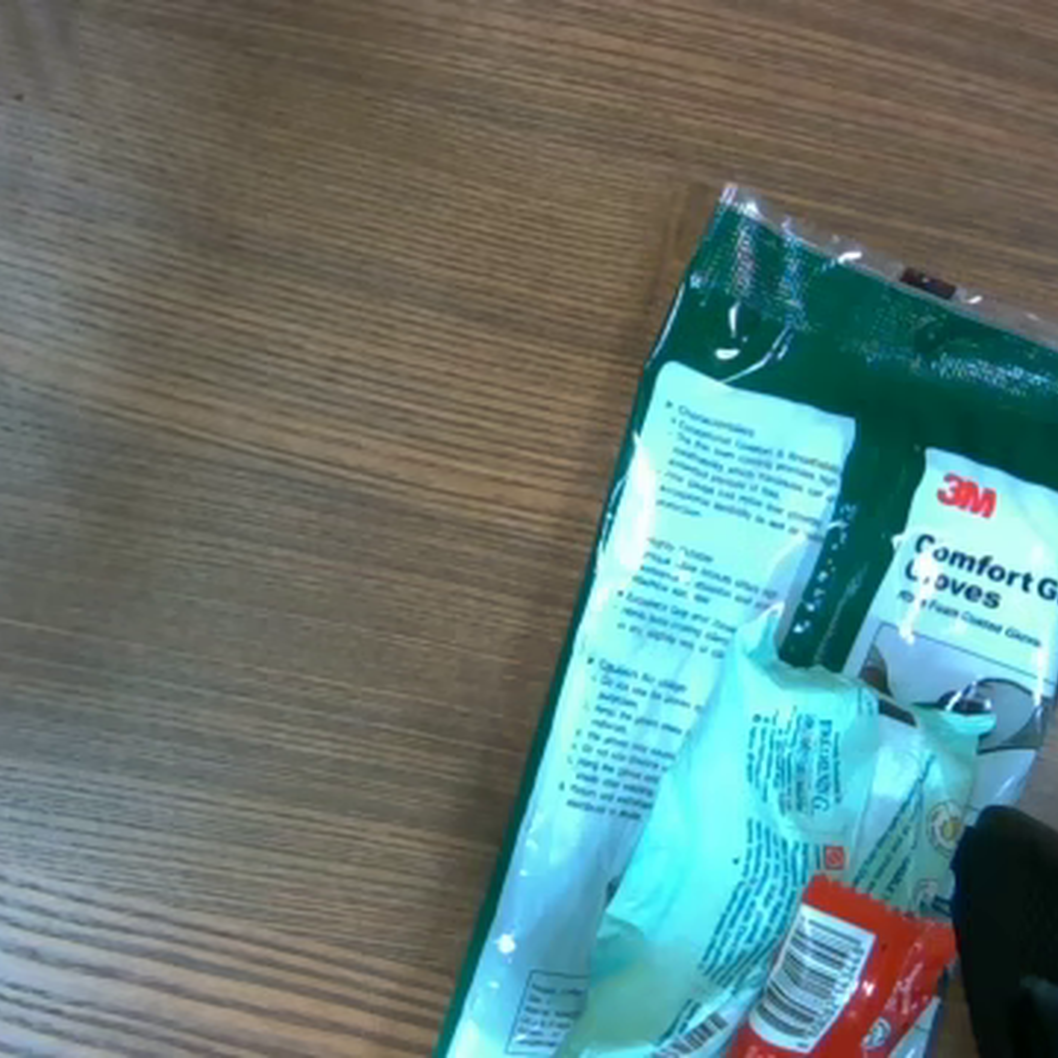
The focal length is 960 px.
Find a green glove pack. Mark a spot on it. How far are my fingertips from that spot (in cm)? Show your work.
Where the fingertips would meet: at (448, 868), depth ≈ 9.5 cm
Green glove pack: at (883, 454), depth ≈ 24.1 cm
Forward = object depth − fingertip depth = 24.1 − 9.5 = 14.6 cm
Right of the fingertips ≈ 10.9 cm
Down from the fingertips ≈ -5.3 cm
Distance = √(forward² + right² + down²) = √(14.6² + 10.9² + (-5.3)²) = 19.0 cm
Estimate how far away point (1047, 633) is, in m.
0.246
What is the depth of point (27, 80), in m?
0.239
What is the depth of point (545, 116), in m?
0.247
